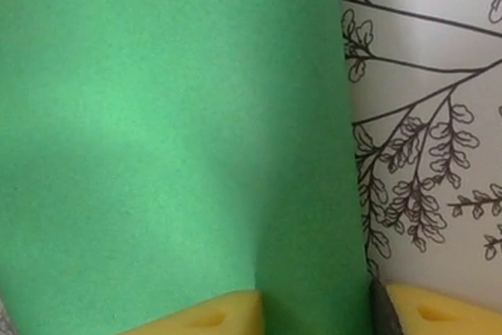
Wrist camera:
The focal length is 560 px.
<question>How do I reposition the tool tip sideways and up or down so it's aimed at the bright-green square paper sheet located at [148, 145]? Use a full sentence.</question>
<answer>Move 3.3 cm left and 1.9 cm up to align with the bright-green square paper sheet located at [148, 145].</answer>
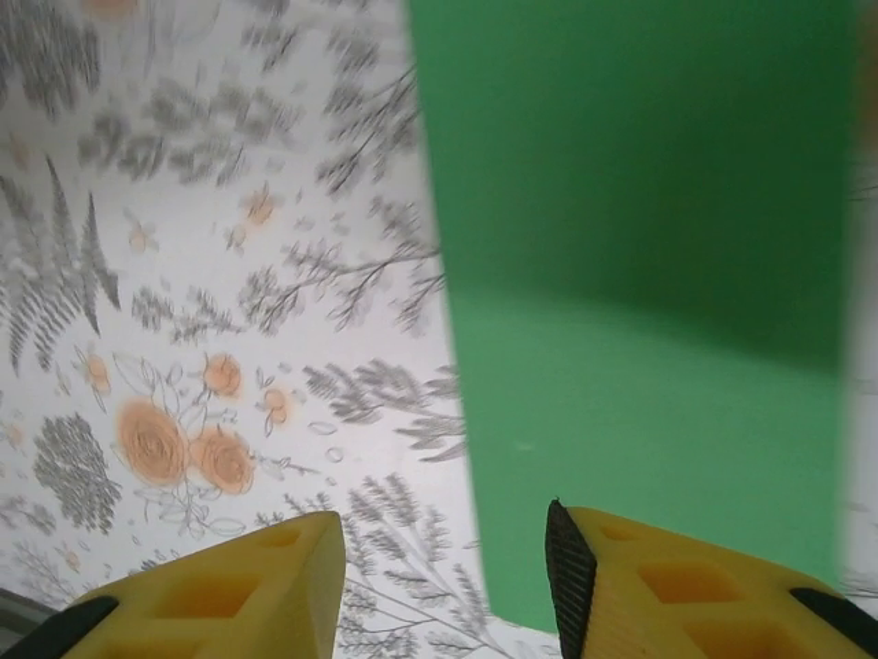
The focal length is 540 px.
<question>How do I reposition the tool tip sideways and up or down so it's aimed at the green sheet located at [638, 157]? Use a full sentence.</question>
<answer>Move 5.2 cm right and 5.3 cm up to align with the green sheet located at [638, 157].</answer>
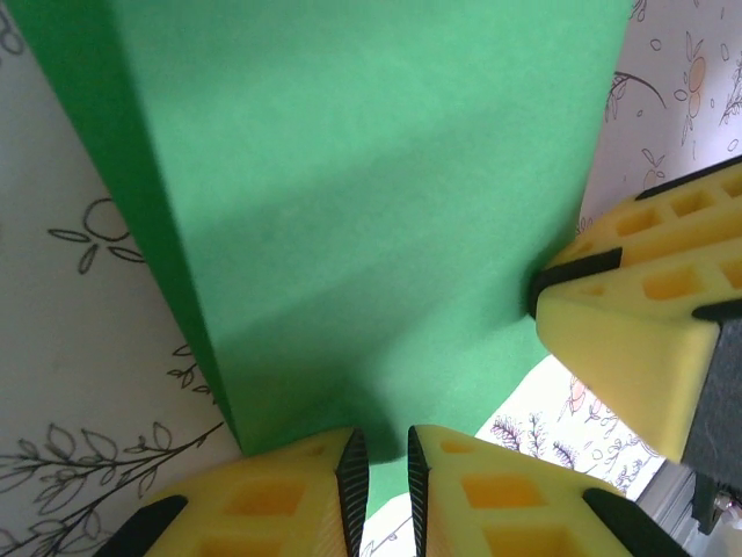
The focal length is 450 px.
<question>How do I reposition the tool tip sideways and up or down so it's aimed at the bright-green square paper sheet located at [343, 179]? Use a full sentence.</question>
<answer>Move 0.7 cm left and 5.5 cm up to align with the bright-green square paper sheet located at [343, 179].</answer>
